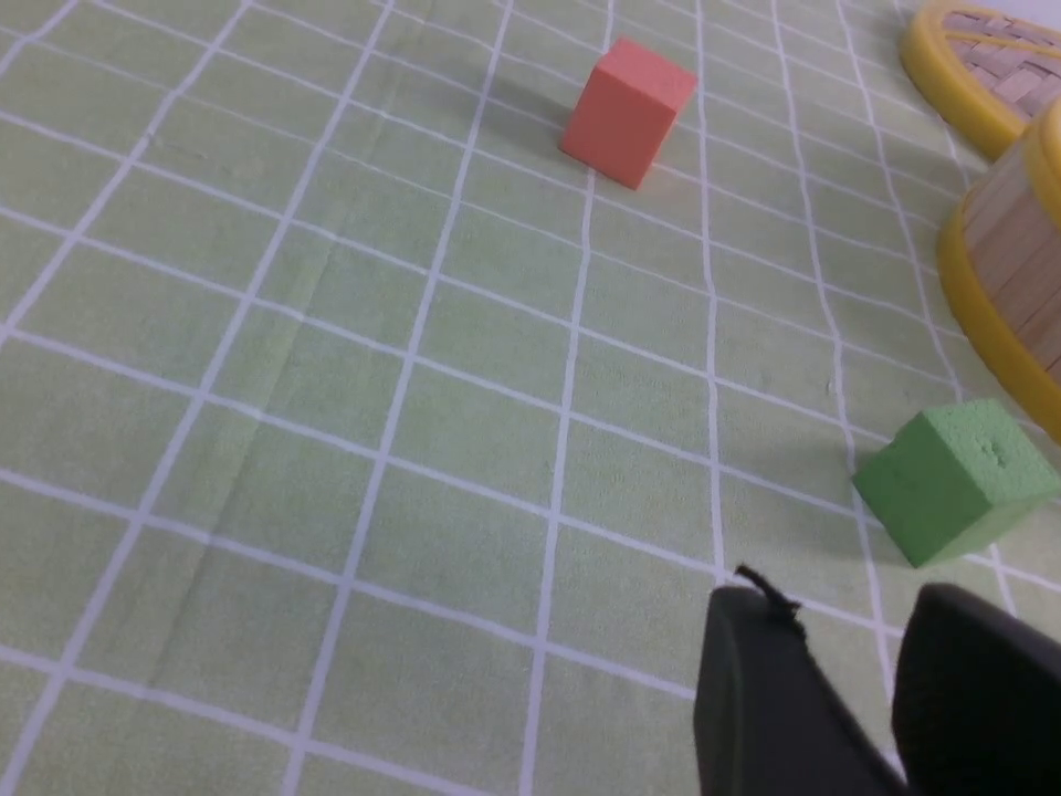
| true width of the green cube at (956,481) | 48mm. |
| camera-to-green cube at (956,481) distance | 280mm. |
